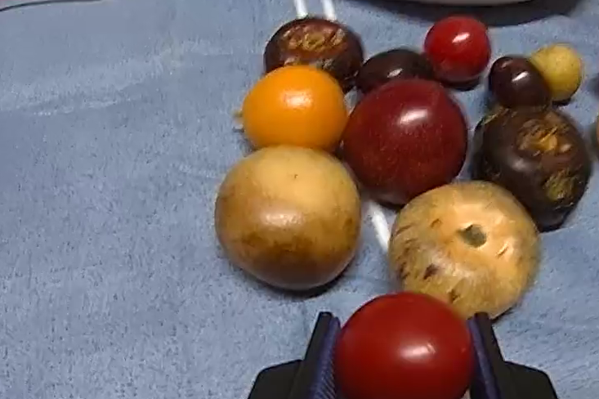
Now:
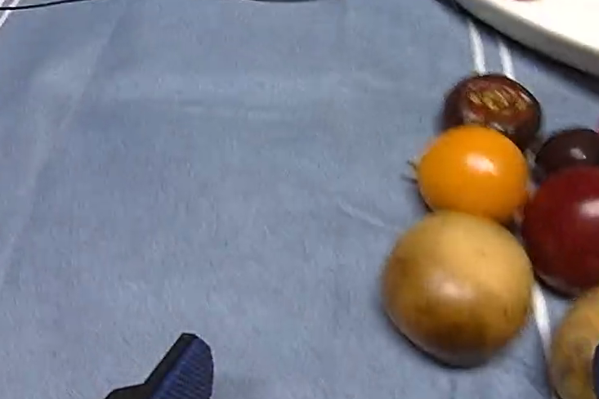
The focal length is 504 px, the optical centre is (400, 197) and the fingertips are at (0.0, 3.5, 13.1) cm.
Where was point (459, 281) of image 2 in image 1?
[276, 206]
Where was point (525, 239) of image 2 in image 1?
[348, 160]
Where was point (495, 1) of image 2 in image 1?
out of view
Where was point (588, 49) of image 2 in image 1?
out of view
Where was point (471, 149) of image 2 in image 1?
[286, 86]
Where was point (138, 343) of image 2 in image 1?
[19, 332]
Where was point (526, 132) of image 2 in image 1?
[345, 63]
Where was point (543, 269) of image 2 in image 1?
[374, 185]
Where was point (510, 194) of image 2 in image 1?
[326, 120]
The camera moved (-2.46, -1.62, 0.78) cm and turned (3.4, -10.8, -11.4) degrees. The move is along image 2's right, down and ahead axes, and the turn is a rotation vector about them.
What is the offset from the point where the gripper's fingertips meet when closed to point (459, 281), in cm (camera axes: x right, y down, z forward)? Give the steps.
Same point in image 1: (276, 206)
Lens distortion: small
Without the rotation = (276, 206) rotated by (-3.4, 10.8, 11.4) degrees = (370, 220)
Parallax in x = 370 − 459 = -89 px
Pixels from centre = 370 − 400 = -30 px
Depth = (focal length × move right − pixels from centre × move ahead) ÷ parallax = (504 × (-2.46) − (-30) × 0.78) ÷ (-89) = (-1239.84 − (-23.4)) ÷ (-89) = -1216.44 ÷ (-89) = 13.7 cm
Right of the camera = (x − centre x) × depth ÷ focal length = (459 − 400) × 13.7 ÷ 504 = 1.6 cm
Down from the camera = (y − centre y) × depth ÷ focal length = (281 − 197) × 13.7 ÷ 504 = 2.3 cm
From the fingertips = (right, down, depth) − fingertips = (1.6, 2.3, 13.7) − (0.0, 3.5, 13.1) = (1.6, -1.2, 0.6) cm
Between the fingers? maybe
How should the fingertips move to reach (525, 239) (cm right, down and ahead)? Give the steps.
Same point in image 1: (348, 160)
Lens distortion: small
Without the rotation = (348, 160) rotated by (-3.4, 10.8, 11.4) degrees = (448, 190)
Parallax in x = 448 − 525 = -77 px
Pixels from centre = 448 − 400 = 48 px
Depth = (focal length × move right − pixels from centre × move ahead) ÷ parallax = (504 × (-2.46) − 48 × 0.78) ÷ (-77) = (-1239.84 − 37.44) ÷ (-77) = -1277.28 ÷ (-77) = 16.6 cm
Right of the camera = (x − centre x) × depth ÷ focal length = (525 − 400) × 16.6 ÷ 504 = 4.1 cm
Down from the camera = (y − centre y) × depth ÷ focal length = (239 − 197) × 16.6 ÷ 504 = 1.4 cm
From the fingertips = (right, down, depth) − fingertips = (4.1, 1.4, 16.6) − (0.0, 3.5, 13.1) = (4.1, -2.1, 3.5) cm
Between the fingers? no
